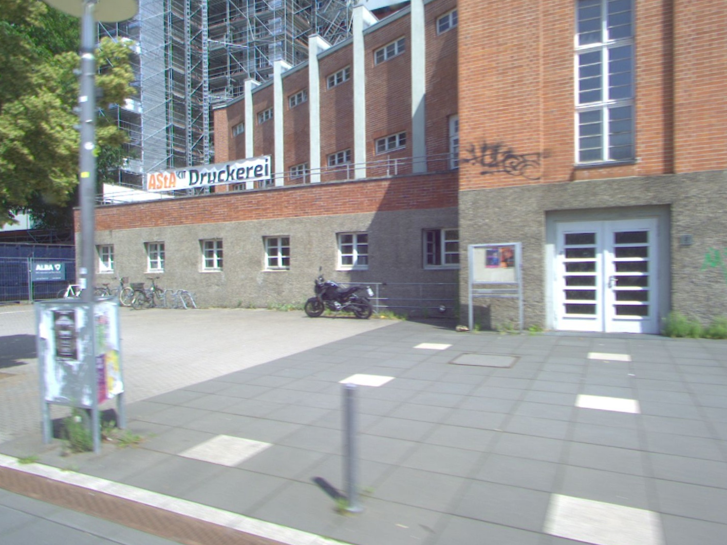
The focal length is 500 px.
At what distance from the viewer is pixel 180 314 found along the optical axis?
16.2 metres

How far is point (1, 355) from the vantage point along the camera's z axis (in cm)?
912

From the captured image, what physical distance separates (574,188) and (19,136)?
9.85 m

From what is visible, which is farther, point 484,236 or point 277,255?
point 277,255

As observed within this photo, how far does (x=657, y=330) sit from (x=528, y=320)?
8.15ft

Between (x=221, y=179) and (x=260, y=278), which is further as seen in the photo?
(x=221, y=179)

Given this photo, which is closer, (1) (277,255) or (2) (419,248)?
(2) (419,248)

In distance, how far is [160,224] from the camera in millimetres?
19961

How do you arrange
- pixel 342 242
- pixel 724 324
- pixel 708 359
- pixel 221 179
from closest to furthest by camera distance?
pixel 708 359 → pixel 724 324 → pixel 342 242 → pixel 221 179

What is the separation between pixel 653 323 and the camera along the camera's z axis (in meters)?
10.3

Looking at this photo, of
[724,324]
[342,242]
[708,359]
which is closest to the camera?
[708,359]

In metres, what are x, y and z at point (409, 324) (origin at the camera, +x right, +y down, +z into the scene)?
(1.17, 1.28, 12.91)

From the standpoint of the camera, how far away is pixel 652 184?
9.96m

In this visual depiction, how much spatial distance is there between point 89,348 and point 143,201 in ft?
74.5

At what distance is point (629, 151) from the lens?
11629 mm

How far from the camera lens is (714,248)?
9.51m

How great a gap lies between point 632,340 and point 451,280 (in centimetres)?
581

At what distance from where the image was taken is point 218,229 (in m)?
18.6

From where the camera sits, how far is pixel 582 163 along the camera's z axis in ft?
35.7

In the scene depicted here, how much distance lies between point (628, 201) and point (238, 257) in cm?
1278

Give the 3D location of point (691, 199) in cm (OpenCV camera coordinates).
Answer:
(627, -135, 967)

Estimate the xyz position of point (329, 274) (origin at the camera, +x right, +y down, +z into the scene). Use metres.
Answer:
(-1.11, 0.07, 16.52)

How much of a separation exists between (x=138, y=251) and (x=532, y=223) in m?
16.0
